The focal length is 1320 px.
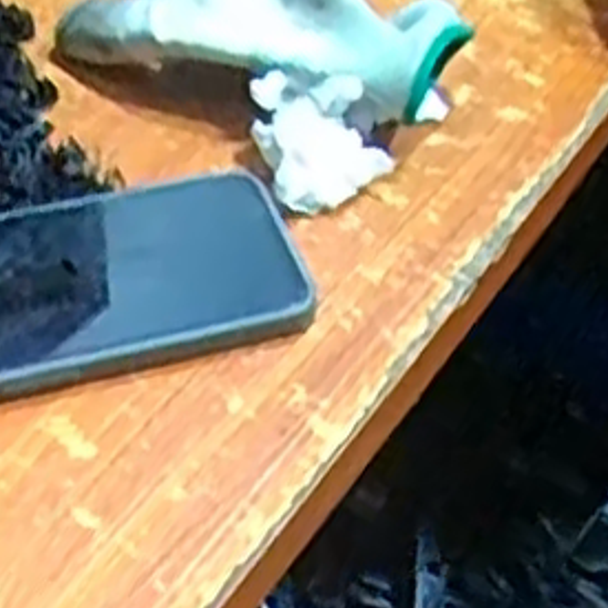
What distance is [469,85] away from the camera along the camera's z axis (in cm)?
55.5

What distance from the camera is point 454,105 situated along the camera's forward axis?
0.542 m

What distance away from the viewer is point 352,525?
0.824m

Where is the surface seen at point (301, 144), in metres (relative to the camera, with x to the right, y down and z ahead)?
(-0.001, -0.058, 0.491)

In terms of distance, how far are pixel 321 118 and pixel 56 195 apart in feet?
0.334

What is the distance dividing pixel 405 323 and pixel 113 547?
5.11 inches

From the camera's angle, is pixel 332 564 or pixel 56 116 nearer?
pixel 56 116

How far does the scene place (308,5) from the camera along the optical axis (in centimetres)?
53.1

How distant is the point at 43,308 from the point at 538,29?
263 millimetres

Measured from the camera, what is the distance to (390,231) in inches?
19.18

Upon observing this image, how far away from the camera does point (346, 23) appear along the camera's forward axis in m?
0.518

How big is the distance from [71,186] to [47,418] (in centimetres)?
10.9

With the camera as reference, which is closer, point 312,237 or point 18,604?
point 18,604

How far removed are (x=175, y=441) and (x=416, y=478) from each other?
441mm

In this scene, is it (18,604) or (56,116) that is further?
(56,116)

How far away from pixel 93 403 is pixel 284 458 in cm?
6.4

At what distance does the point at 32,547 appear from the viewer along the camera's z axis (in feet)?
1.263

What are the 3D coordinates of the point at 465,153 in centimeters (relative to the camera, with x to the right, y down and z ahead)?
(6.3, -5.9, 52.1)

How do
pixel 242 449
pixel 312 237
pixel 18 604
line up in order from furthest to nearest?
pixel 312 237 > pixel 242 449 > pixel 18 604

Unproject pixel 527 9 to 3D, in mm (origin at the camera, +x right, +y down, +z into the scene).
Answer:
(98, -129, 589)

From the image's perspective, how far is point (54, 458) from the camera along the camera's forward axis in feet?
1.336

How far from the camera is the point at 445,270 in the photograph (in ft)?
1.549

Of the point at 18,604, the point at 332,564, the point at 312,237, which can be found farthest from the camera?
the point at 332,564
